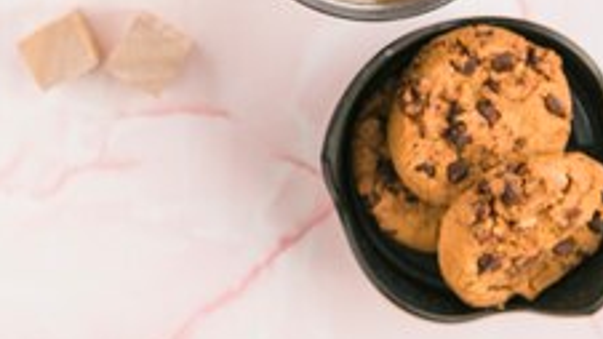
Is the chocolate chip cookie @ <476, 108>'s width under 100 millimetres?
yep
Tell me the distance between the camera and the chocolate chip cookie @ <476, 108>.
812 millimetres
